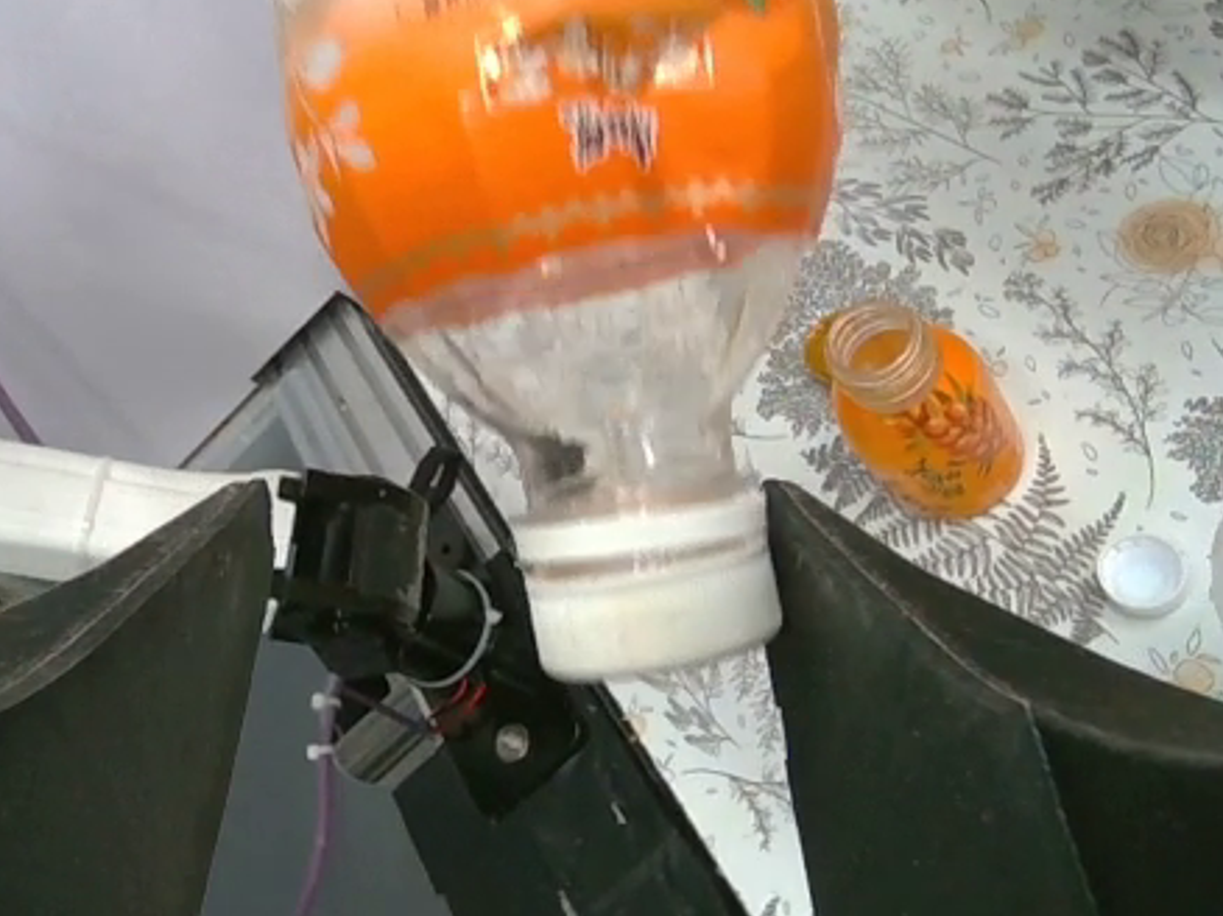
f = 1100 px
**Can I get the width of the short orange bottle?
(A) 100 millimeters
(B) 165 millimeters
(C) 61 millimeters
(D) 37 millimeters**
(C)

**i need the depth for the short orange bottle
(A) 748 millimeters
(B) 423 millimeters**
(B)

